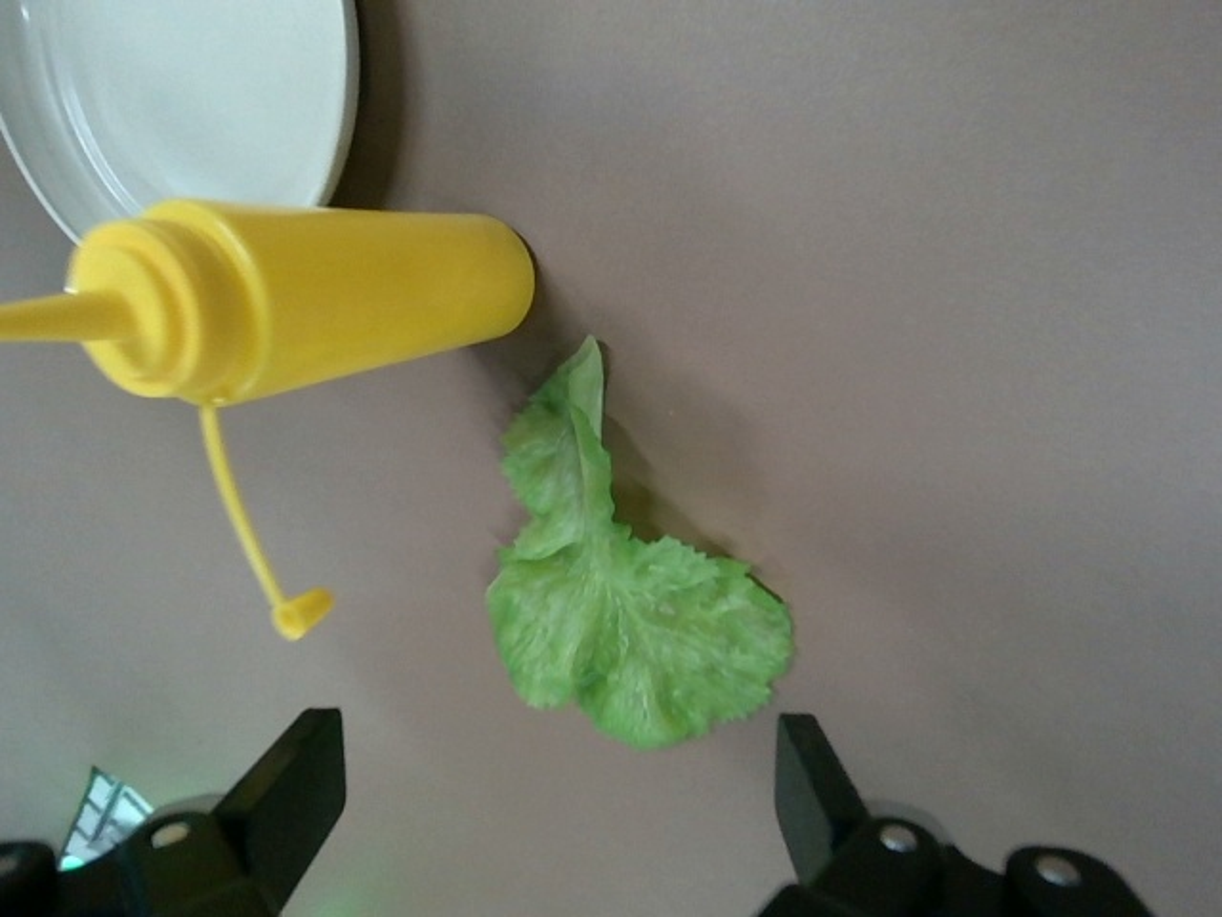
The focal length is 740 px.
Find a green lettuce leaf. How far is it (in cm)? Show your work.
Position in the image: (659, 635)
Opposite edges: (504, 442), (708, 729)
Apparent size = √((708 − 504)² + (729 − 442)²) = 352 px
Actual size ≈ 14.2 cm
Depth = focal length × actual size ÷ apparent size = 740 × 14.2 ÷ 352 = 29.9 cm
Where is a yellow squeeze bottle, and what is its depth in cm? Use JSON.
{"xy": [205, 304], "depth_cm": 15.3}
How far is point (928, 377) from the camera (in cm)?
24.0
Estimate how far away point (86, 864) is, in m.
0.108
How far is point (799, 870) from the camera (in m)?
0.131
